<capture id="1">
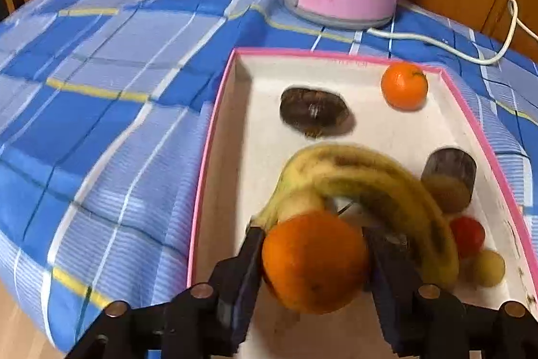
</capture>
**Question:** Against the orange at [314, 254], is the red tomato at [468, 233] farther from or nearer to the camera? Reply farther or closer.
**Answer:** Farther.

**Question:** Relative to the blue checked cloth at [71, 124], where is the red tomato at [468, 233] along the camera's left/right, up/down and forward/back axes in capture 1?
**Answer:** 0.295m right / 0.071m down / 0.039m back.

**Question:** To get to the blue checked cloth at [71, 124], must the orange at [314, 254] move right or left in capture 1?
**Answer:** Left.

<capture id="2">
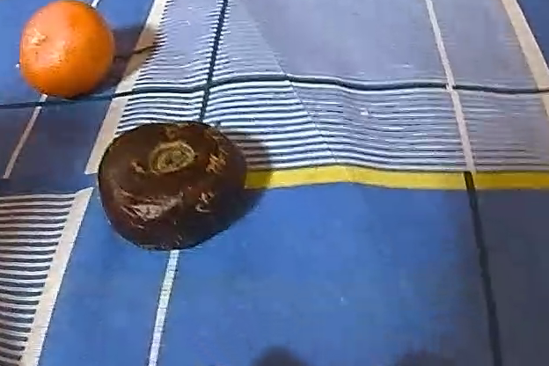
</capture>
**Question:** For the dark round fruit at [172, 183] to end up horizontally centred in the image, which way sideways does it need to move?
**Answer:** Right.

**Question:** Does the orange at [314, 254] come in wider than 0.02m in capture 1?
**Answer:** Yep.

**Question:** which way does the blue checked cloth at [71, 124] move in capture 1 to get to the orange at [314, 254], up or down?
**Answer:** Down.

